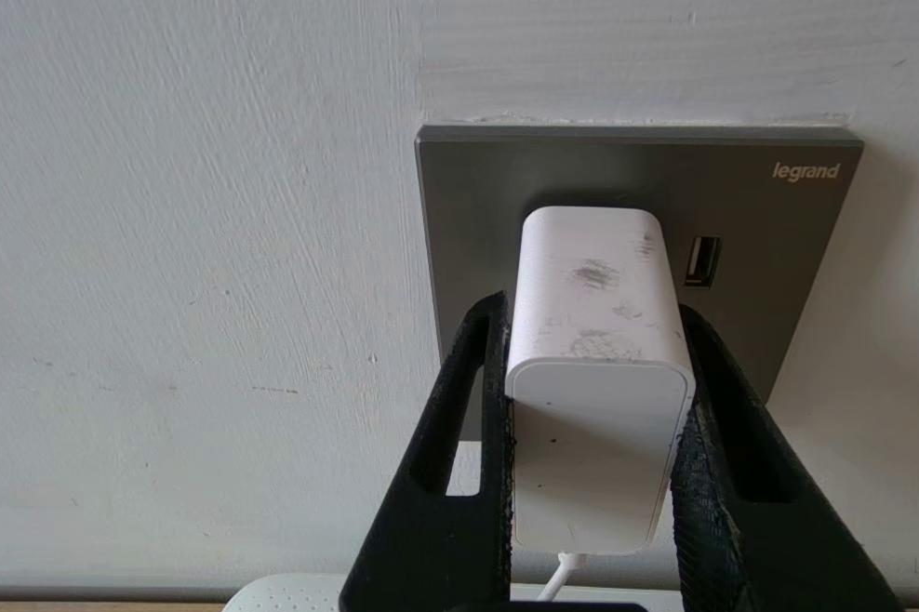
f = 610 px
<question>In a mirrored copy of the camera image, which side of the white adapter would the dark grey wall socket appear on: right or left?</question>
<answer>left</answer>
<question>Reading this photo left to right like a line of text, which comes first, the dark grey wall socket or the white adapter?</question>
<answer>the white adapter</answer>
